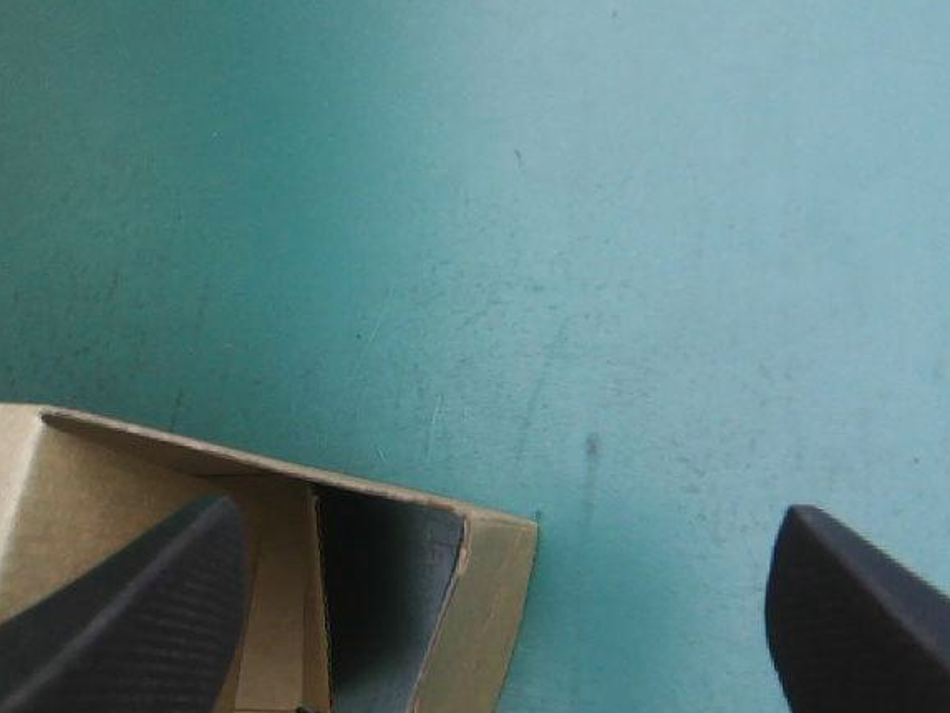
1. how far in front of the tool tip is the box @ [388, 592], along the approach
189 millimetres more.
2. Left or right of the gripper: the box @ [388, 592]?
Left, that's it.
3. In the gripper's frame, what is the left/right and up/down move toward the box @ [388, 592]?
Shift 49 millimetres to the left and 152 millimetres down.
